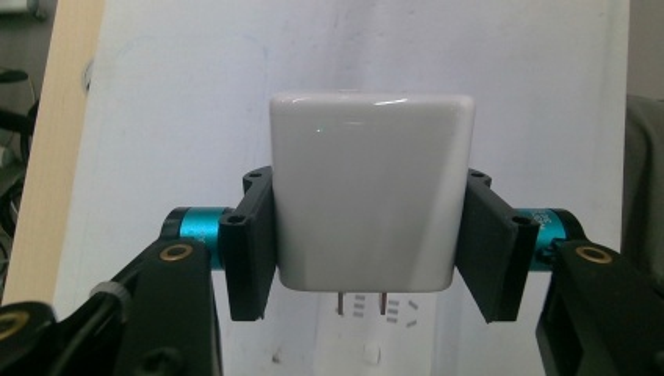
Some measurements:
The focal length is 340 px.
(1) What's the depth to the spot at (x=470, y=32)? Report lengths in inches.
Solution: 11.7
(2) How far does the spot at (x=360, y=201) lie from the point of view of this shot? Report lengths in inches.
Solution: 3.4
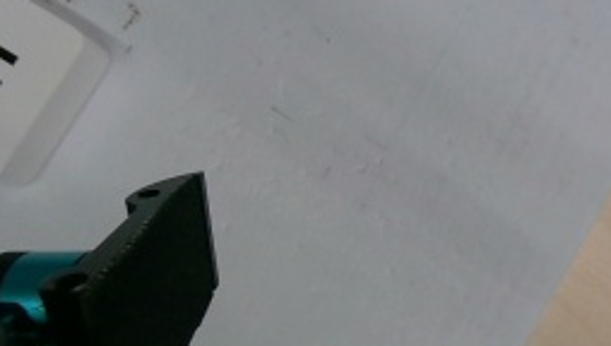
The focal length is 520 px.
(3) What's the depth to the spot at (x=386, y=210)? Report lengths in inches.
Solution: 11.3
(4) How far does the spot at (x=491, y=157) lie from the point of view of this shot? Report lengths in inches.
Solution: 11.3
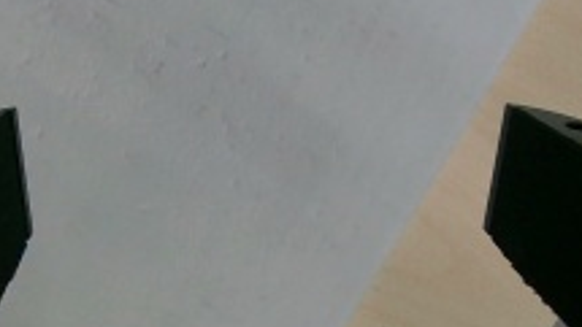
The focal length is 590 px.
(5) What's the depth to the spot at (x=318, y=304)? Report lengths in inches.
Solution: 11.7
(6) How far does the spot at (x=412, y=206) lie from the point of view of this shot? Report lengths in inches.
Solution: 12.1
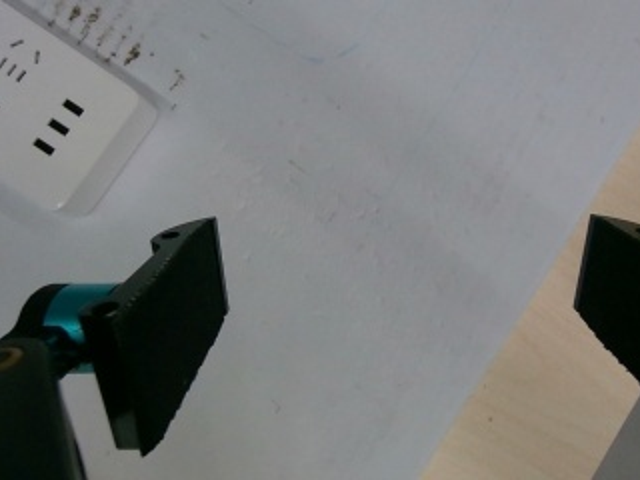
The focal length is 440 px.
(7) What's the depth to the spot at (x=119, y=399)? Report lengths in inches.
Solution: 2.7
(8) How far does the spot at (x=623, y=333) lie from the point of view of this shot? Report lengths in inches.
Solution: 3.3
